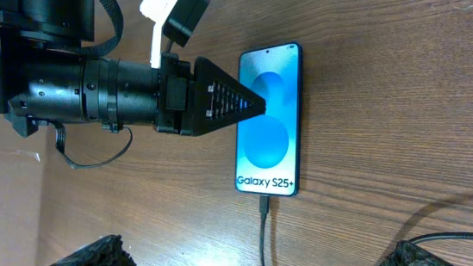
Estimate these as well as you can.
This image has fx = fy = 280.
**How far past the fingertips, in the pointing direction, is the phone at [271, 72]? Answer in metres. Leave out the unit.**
0.239

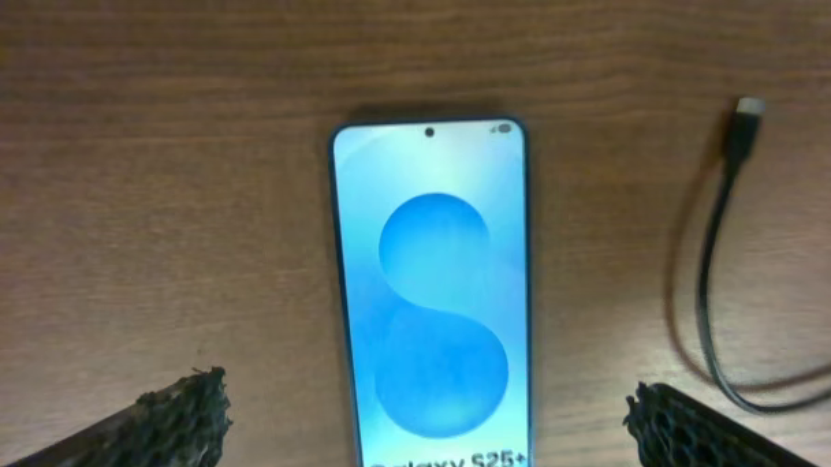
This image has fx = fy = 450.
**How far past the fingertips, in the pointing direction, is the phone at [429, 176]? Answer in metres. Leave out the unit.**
0.092

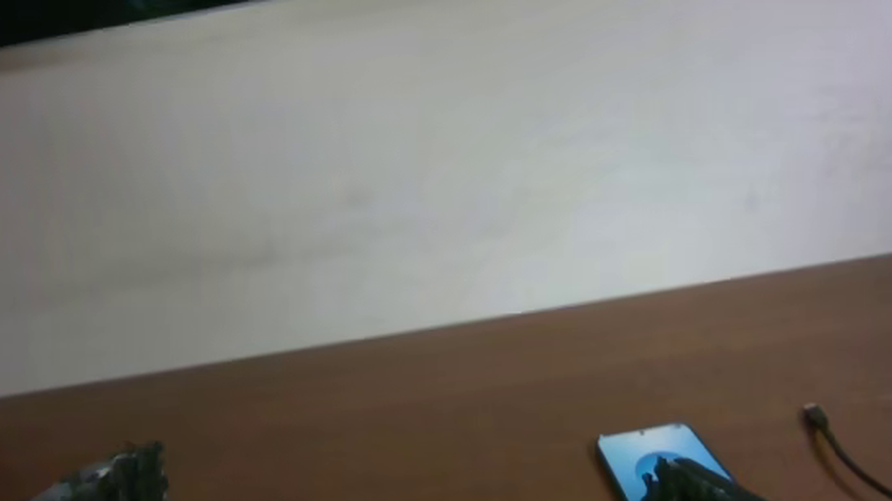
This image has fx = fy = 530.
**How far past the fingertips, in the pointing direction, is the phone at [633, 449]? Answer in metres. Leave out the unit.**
0.238

